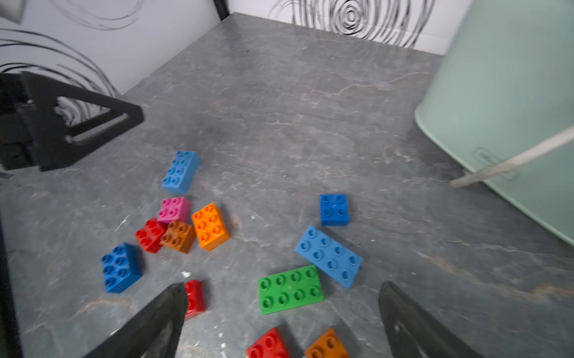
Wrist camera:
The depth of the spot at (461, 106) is 21.3 cm.
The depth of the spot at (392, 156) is 27.7 cm.
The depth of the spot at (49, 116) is 15.2 cm.
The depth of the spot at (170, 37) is 59.5 cm.
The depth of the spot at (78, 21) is 45.3 cm.
